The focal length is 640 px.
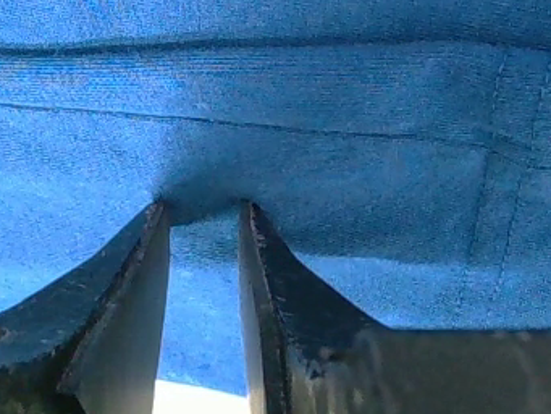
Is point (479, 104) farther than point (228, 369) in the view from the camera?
No

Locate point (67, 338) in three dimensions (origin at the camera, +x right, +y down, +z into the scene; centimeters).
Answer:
(-2.4, 1.5, 7.3)

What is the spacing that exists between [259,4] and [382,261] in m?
0.068

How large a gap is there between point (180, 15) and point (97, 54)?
0.76 inches

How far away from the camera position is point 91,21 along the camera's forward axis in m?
0.113

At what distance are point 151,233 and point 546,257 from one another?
8.1 cm

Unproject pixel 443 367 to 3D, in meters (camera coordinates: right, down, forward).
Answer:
(0.009, 0.008, 0.034)

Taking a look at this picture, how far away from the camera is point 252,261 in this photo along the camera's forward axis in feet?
0.380

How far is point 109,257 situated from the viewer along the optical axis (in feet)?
0.350

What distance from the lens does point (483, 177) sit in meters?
0.125

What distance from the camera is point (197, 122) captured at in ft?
0.409

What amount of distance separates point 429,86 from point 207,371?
0.404ft

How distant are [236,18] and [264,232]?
41mm

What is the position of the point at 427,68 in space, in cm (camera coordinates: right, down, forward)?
(2.5, -2.3, 10.6)

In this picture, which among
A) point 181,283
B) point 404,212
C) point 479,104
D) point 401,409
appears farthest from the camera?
point 181,283

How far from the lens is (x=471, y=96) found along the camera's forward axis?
11.0 centimetres

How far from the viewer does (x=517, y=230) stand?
132 mm

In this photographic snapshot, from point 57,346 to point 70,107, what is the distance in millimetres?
71

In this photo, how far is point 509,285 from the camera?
0.145m

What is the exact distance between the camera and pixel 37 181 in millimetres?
149

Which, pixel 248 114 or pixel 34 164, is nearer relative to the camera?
pixel 248 114

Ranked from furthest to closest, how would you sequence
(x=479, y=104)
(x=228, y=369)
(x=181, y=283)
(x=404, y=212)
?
1. (x=228, y=369)
2. (x=181, y=283)
3. (x=404, y=212)
4. (x=479, y=104)

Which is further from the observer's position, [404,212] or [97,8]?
[404,212]
